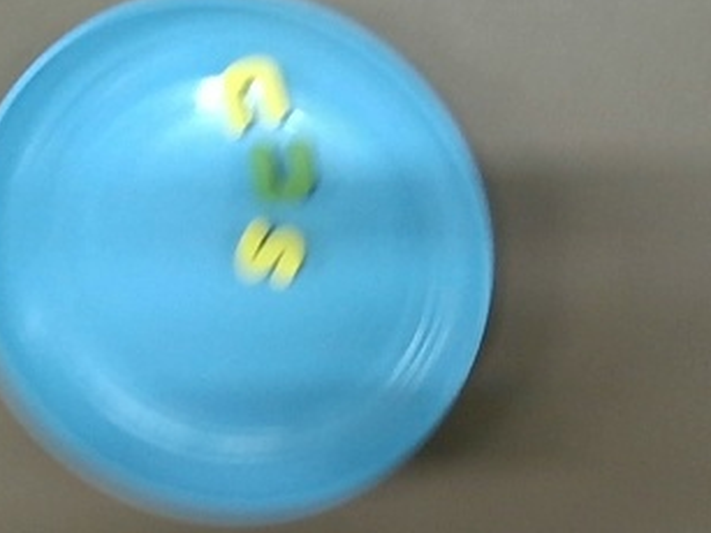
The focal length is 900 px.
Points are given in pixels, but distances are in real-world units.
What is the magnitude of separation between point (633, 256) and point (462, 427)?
0.312ft

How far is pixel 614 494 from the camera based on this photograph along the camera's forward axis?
36.3 centimetres

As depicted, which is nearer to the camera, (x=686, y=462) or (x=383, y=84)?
(x=383, y=84)

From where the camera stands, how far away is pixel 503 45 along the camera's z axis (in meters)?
0.327

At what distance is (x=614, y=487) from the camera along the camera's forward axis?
0.362 metres

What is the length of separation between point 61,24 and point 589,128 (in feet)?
0.658

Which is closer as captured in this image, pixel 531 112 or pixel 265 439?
pixel 531 112

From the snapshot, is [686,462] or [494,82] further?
[686,462]

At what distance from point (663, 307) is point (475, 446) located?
92 mm

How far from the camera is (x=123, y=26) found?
12.49 inches

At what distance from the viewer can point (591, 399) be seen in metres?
0.355

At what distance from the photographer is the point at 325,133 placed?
1.094ft

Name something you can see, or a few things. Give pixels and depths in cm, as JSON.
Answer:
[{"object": "blue plate", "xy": [110, 346], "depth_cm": 35.7}, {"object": "sun letters", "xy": [267, 174], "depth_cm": 33.7}]

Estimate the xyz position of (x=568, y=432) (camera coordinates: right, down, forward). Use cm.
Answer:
(8.5, 6.6, 35.8)

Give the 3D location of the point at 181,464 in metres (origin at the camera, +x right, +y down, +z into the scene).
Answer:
(-0.070, 0.079, 0.357)

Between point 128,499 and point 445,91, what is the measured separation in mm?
214

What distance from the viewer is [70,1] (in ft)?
1.098

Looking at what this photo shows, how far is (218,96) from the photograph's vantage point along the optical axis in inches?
13.06
